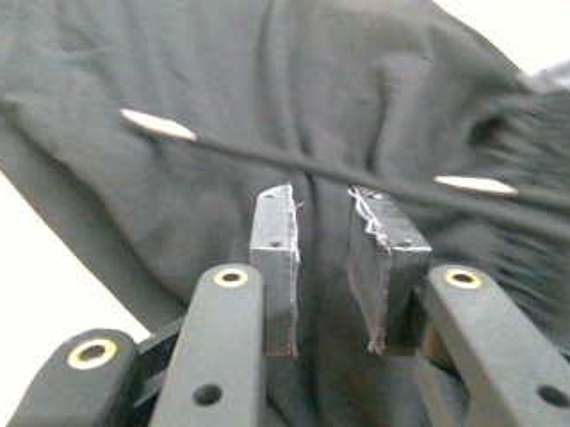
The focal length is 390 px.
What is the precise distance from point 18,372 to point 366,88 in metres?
0.199

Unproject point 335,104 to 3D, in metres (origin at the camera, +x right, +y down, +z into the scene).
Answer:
(0.027, -0.058, 0.207)

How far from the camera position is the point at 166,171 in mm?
154

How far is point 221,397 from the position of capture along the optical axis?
4.8 centimetres

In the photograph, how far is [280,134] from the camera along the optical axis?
18.5 centimetres

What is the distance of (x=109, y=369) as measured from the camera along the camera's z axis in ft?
0.175

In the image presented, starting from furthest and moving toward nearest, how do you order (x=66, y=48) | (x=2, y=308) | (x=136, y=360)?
(x=66, y=48), (x=2, y=308), (x=136, y=360)

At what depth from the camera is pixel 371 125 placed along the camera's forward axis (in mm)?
205

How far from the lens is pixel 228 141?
0.171m

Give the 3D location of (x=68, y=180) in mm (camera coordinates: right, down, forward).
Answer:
(-75, -11, 134)

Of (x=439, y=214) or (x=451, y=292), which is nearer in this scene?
(x=451, y=292)

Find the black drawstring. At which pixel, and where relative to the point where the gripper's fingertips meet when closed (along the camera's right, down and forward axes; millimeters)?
(307, 164), offset (1, -24, 65)

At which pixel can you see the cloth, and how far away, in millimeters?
(173, 72), 183 millimeters

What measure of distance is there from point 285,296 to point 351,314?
0.236 ft

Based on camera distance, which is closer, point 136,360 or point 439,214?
point 136,360

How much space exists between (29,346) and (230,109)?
0.408ft

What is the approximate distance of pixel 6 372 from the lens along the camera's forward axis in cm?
10.8

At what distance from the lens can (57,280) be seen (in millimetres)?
125
